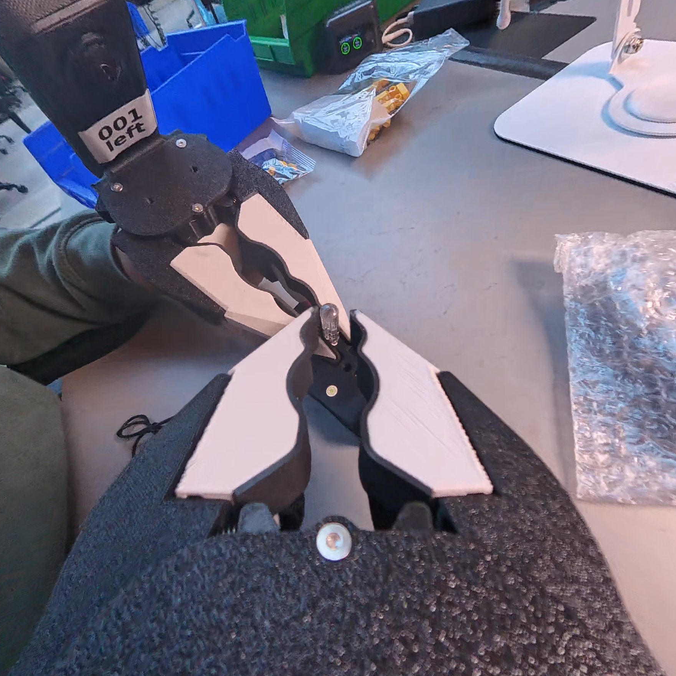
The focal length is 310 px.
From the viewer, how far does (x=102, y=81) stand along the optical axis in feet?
0.41

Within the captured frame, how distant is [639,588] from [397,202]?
11.68 inches

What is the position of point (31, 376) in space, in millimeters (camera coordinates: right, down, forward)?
(-308, 38, 308)

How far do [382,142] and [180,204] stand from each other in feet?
0.89

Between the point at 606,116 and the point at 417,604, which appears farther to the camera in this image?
the point at 606,116

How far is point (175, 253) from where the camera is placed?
0.551 ft

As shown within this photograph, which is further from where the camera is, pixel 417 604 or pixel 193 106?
pixel 193 106

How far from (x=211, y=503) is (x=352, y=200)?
0.31 metres

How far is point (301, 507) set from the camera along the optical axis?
0.18 metres

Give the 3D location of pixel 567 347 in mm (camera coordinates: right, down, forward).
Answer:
(133, 5, 180)

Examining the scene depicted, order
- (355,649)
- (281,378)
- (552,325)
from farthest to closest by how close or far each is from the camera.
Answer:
(552,325) > (281,378) > (355,649)

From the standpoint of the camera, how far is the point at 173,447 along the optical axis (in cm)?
7.1

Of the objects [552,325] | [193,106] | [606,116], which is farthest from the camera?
[193,106]

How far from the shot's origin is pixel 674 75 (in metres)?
0.25

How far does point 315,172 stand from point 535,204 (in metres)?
0.23

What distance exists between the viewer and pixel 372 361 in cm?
10.1

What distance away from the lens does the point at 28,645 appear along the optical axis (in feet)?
0.56

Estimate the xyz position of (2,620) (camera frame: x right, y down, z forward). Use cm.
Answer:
(-18.5, 15.5, 16.6)

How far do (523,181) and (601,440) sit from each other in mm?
214

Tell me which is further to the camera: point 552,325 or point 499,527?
point 552,325

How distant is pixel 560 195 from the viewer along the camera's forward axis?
0.24 m

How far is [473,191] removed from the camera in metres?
0.27

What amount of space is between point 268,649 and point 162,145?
0.23 m
